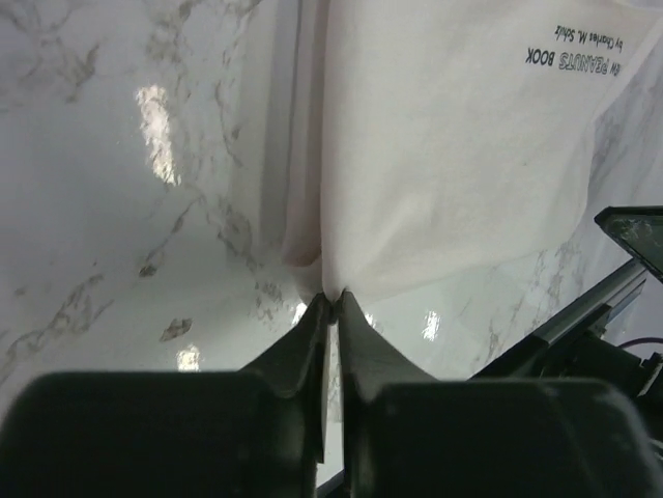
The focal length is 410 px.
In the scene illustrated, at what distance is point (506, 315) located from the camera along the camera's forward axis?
1.048 ft

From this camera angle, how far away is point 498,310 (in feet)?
1.00

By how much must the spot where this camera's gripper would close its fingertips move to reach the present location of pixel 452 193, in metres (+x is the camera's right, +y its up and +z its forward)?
(0.052, 0.043, 0.029)

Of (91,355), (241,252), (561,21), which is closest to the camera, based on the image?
(91,355)

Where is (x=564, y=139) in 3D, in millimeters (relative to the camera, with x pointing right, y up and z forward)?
(123, 60, 218)

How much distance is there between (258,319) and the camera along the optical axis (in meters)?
0.15

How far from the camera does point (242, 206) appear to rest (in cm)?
13.2

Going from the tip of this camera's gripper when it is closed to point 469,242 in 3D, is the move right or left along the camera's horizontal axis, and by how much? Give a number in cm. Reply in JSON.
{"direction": "right", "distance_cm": 6.6}

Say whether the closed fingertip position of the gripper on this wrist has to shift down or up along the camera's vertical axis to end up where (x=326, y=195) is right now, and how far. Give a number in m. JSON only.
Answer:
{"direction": "up", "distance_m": 0.037}

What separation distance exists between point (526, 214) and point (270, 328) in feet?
0.50

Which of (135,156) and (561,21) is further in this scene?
(561,21)

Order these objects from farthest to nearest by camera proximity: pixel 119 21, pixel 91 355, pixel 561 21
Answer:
1. pixel 561 21
2. pixel 91 355
3. pixel 119 21

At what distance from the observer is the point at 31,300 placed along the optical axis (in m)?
0.10

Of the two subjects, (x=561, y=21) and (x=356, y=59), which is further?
(x=561, y=21)

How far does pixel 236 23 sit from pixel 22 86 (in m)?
0.05

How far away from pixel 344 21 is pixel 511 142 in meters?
0.11

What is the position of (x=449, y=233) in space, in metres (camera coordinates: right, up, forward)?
(0.051, 0.007, 0.184)

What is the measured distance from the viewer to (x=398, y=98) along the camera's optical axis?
0.14 meters

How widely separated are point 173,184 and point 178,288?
0.111 ft

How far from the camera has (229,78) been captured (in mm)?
114

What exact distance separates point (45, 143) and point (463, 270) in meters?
0.17

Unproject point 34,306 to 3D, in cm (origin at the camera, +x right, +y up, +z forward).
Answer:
(-7.8, -1.4, 10.3)

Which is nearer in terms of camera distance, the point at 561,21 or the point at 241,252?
the point at 241,252

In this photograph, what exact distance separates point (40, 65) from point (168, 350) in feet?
0.28

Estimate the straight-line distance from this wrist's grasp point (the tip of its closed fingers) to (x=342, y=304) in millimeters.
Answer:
23

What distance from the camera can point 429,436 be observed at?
3.1 centimetres

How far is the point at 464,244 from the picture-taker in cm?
19.5
